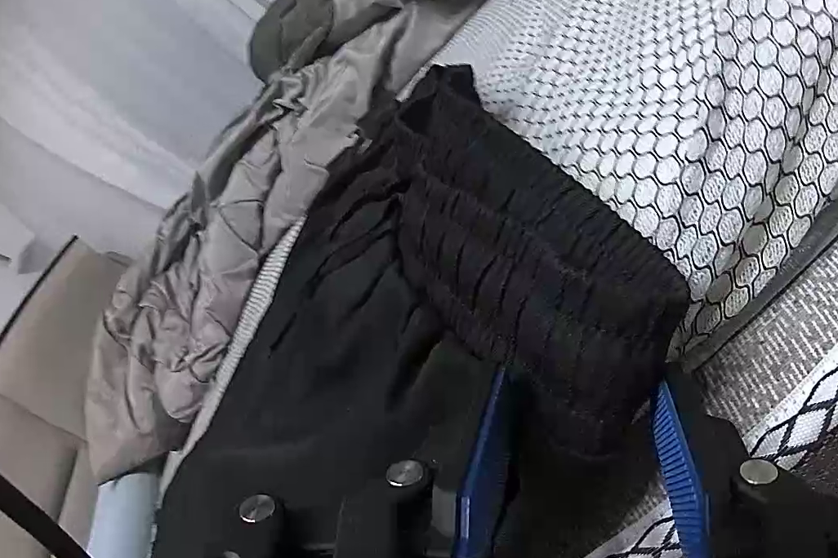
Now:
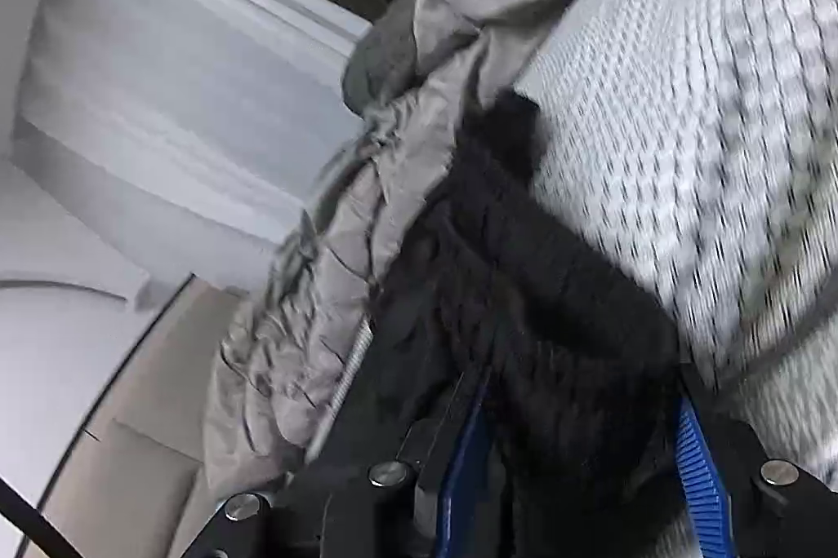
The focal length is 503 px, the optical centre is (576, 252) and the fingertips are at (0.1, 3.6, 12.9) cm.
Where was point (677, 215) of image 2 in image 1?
[657, 198]
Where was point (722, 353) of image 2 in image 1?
[689, 325]
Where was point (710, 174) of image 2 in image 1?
[691, 164]
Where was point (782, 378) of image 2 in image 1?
[740, 348]
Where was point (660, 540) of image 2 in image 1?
[629, 496]
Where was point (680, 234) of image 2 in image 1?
[661, 215]
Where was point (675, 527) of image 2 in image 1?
[642, 484]
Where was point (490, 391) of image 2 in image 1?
[506, 375]
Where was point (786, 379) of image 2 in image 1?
[743, 349]
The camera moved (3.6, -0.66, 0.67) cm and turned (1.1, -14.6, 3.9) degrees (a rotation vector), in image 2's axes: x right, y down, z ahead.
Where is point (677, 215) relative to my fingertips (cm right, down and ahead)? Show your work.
Same point in image 1: (657, 198)
Lens distortion: small
With the camera's turn undone = (657, 198) rotated by (-1.1, 14.6, -3.9) degrees = (793, 194)
Disparity in x = 793 - 677 = 116 px
Pixels from centre = 793 - 576 = 217 px
Depth = (focal length × move right - pixels from centre × move ahead) / disparity = (503 × 3.6 - 217 × 0.67) / 116 = (1810.8 - 145.39) / 116 = 1665.41 / 116 = 14.4 cm
Right of the camera = (x - centre x) × depth / focal length = (677 - 576) × 14.4 / 503 = 2.9 cm
Down from the camera = (y - centre y) × depth / focal length = (215 - 252) × 14.4 / 503 = -1.1 cm
Offset = (right, down, depth) - fingertips = (2.9, -1.1, 14.4) - (0.1, 3.6, 12.9) = (2.8, -4.7, 1.5) cm
Between the fingers? no
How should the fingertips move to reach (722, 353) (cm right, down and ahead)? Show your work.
Same point in image 1: (689, 325)
Lens distortion: small
With the camera's turn undone = (689, 325) rotated by (-1.1, 14.6, -3.9) degrees = (842, 329)
Disparity in x = 842 - 722 = 120 px
Pixels from centre = 842 - 576 = 266 px
Depth = (focal length × move right - pixels from centre × move ahead) / disparity = (503 × 3.6 - 266 × 0.67) / 120 = (1810.8 - 178.22) / 120 = 1632.58 / 120 = 13.6 cm
Right of the camera ≈ 4.1 cm
Down from the camera ≈ 2.9 cm
Offset = (right, down, depth) - fingertips = (4.1, 2.9, 13.6) - (0.1, 3.6, 12.9) = (4.0, -0.7, 0.7) cm
Between the fingers? maybe
